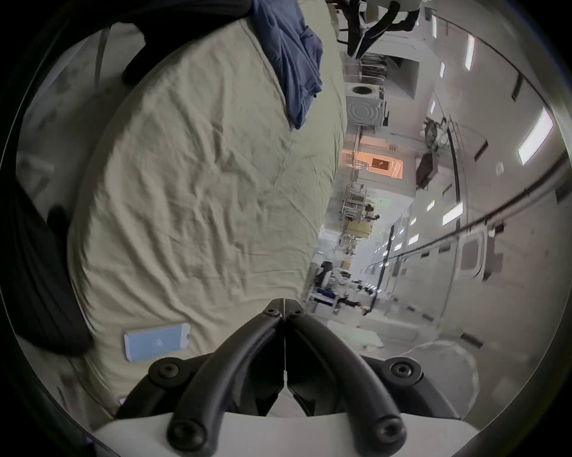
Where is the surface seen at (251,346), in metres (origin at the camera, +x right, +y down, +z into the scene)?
(-0.015, 0.053, 0.063)

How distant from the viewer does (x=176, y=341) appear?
24.4 cm

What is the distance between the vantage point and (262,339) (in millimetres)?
70

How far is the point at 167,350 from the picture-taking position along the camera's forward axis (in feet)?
0.733

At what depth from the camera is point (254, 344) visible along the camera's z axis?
0.064 m

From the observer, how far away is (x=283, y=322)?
8.8cm

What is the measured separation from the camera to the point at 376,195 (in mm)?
5900

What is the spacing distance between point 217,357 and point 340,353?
0.168 feet

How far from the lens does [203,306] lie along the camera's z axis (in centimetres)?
30.1

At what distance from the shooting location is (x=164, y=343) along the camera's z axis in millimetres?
219

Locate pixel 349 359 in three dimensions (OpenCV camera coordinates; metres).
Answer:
(0.026, 0.054, 0.053)

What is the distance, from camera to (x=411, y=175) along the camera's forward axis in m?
5.291

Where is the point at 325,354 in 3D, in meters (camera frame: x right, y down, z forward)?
(0.017, 0.054, 0.059)
